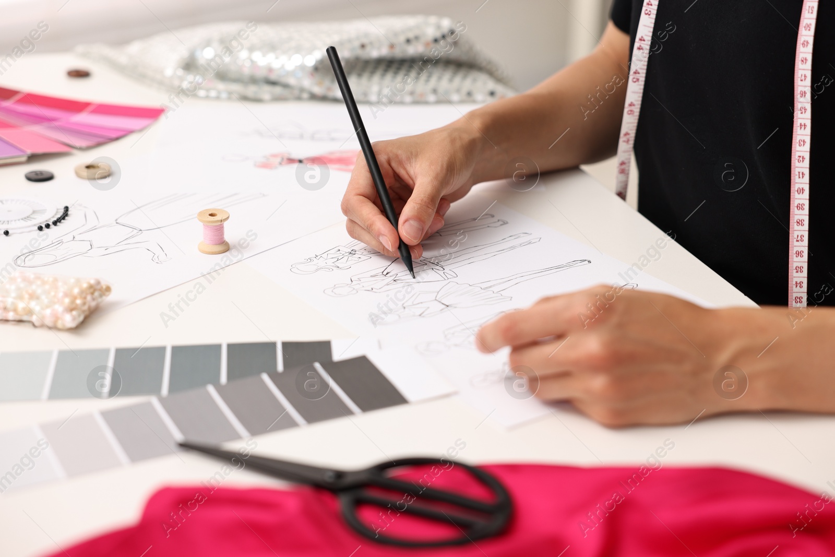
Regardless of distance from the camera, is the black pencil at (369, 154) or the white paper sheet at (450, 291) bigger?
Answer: The white paper sheet
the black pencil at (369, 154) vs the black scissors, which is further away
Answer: The black pencil
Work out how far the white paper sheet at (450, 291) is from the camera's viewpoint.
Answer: 66.8 cm
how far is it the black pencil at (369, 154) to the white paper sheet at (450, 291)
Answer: 12.3 cm
